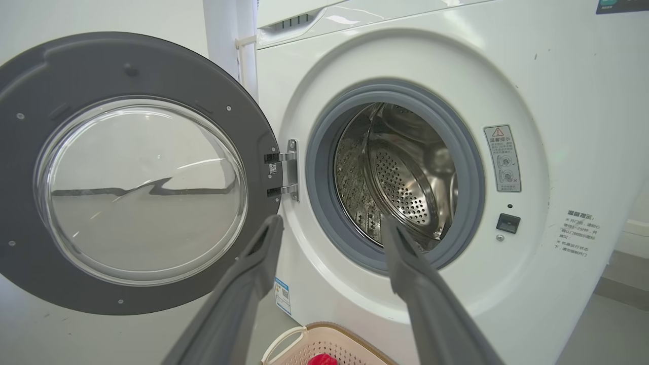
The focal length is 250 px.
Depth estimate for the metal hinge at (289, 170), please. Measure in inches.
21.3 in.
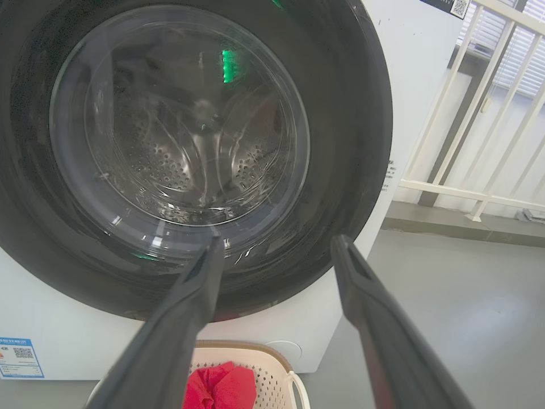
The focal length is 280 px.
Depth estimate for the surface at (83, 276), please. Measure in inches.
13.5 in.
